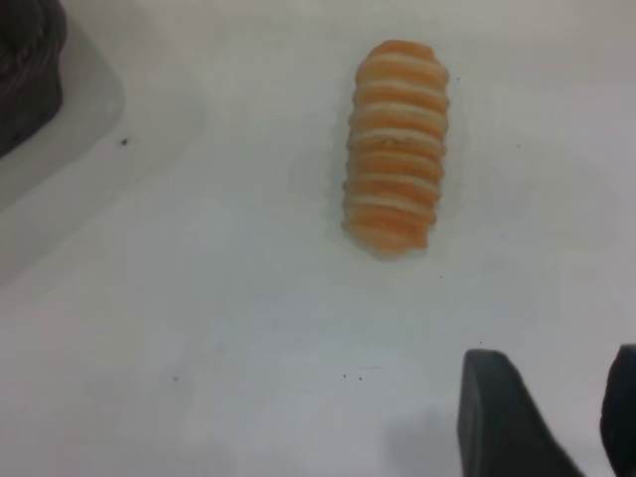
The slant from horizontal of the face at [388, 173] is 4 deg.
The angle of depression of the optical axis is 72 deg.
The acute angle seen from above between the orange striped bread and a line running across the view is 85 deg.
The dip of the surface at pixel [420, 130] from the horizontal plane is 20 deg.
